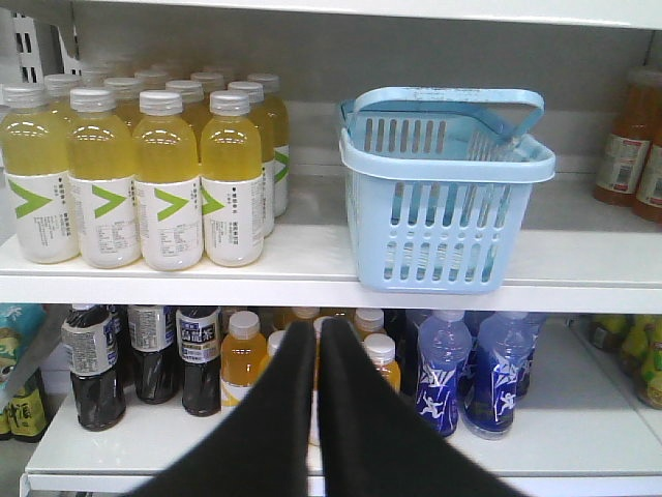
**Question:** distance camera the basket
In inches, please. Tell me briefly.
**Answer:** Estimated at 17.4 inches.

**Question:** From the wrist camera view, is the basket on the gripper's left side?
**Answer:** No.

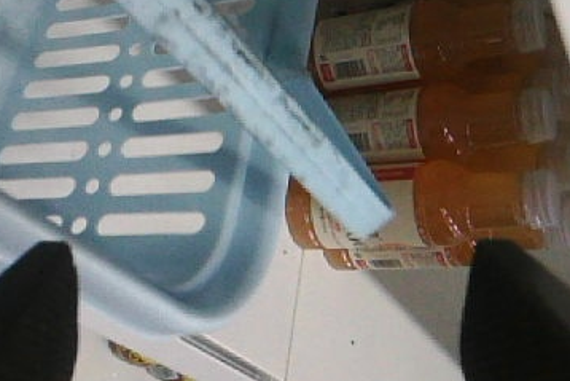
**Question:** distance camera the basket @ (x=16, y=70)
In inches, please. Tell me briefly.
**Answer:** Estimated at 14.8 inches.

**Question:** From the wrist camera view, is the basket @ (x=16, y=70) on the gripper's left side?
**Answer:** Yes.

